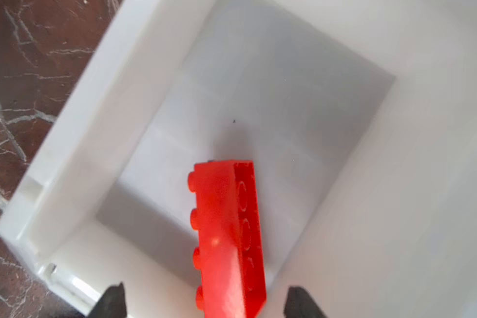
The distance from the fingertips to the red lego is 48 mm.
